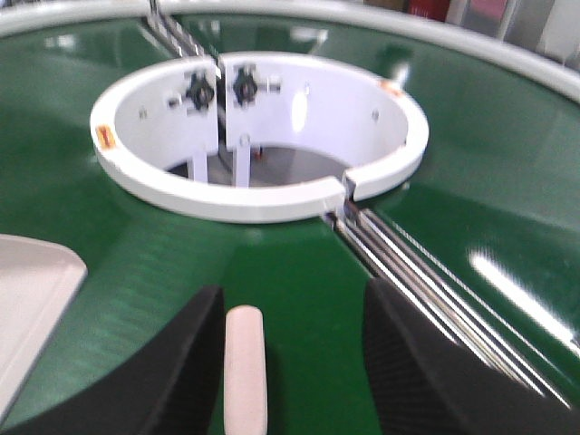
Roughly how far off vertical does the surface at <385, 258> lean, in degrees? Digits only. 89
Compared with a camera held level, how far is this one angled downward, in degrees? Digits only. 40
